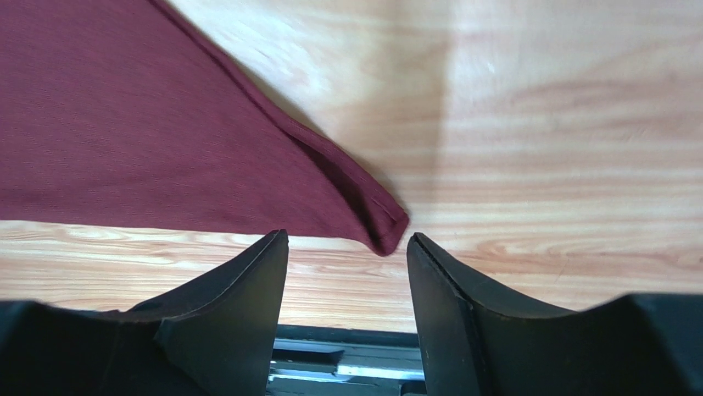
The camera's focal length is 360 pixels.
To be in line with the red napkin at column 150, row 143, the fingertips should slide 10.8 centimetres to the left.
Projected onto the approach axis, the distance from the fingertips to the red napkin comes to 6.4 centimetres.
